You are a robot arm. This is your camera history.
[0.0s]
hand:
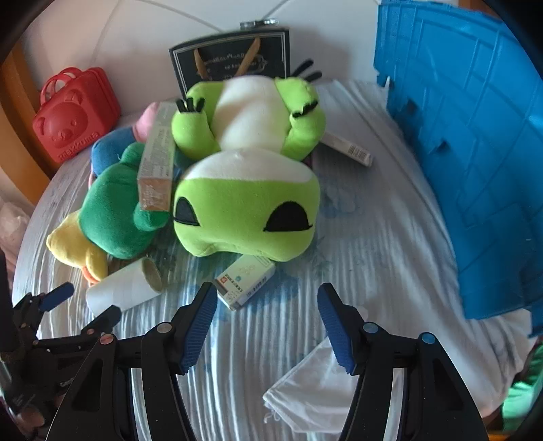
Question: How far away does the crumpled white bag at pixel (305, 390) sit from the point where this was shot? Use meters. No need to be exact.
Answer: 0.15

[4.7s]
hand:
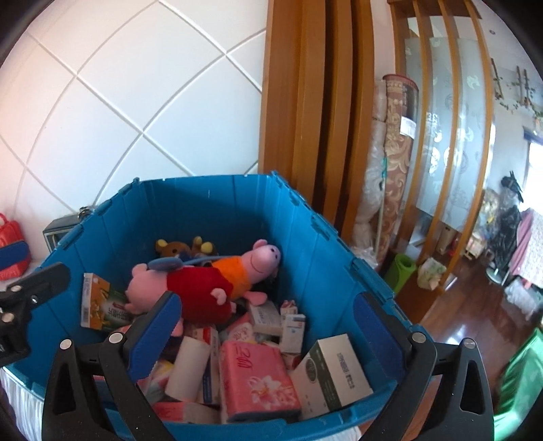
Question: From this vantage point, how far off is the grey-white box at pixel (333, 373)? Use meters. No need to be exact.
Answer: 0.15

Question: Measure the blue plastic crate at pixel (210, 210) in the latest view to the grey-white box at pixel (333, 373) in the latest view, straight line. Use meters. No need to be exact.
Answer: 0.51

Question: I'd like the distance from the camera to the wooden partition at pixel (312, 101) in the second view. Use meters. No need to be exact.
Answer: 0.63

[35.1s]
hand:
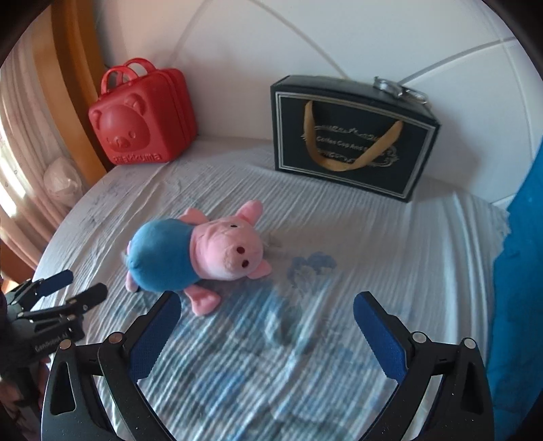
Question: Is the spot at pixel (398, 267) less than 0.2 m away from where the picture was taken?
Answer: no

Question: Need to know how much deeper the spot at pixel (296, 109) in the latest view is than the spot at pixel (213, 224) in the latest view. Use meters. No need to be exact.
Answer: 0.07

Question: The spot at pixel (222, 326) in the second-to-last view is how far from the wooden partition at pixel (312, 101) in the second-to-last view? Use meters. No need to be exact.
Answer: 0.74

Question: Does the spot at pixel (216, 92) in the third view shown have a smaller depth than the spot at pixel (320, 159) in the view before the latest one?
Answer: yes

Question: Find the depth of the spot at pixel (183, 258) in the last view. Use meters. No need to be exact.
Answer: 0.23

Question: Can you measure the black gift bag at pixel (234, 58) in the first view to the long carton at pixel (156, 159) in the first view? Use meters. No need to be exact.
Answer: 0.39

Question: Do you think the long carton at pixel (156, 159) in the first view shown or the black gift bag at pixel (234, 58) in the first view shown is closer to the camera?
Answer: long carton

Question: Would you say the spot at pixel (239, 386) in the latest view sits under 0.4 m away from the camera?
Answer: yes

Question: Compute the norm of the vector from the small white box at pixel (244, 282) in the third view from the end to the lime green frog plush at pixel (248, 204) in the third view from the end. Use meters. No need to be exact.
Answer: 0.08

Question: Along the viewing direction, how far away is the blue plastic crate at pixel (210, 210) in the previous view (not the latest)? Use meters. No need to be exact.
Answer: 0.58

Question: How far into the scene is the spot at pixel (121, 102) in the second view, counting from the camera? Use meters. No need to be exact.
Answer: 0.50

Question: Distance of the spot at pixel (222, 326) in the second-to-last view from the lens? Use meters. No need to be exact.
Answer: 0.37

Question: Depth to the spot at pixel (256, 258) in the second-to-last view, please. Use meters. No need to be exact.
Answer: 0.41

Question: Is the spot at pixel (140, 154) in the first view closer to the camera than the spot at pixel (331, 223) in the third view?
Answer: yes

